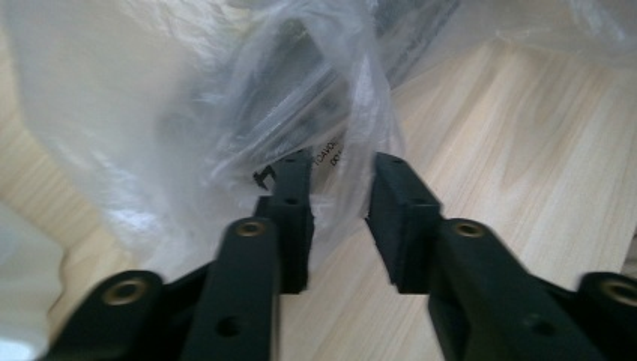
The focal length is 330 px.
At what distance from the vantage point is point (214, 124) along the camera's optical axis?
203 mm

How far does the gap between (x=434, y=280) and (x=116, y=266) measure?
177mm

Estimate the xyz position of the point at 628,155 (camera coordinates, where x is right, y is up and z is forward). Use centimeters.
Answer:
(17.7, 1.4, 18.5)

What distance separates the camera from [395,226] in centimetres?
8.2

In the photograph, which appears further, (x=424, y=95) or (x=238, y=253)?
(x=424, y=95)

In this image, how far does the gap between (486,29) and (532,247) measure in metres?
0.143

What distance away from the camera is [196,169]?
0.645 ft

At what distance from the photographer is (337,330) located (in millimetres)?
163

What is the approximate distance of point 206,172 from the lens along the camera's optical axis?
0.635 feet

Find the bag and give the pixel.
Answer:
(226,97)

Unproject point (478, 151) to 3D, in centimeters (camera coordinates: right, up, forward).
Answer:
(9.5, 1.8, 19.2)

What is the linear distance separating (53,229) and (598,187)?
1.034ft

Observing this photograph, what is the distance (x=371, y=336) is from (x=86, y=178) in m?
0.193

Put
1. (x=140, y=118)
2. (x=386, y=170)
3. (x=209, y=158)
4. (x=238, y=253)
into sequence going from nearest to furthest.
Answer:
(x=238, y=253), (x=386, y=170), (x=209, y=158), (x=140, y=118)

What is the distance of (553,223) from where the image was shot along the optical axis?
17.5cm

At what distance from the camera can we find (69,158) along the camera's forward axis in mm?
208

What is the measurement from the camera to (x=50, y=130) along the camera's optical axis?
21.6cm

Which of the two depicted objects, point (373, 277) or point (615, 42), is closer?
point (373, 277)
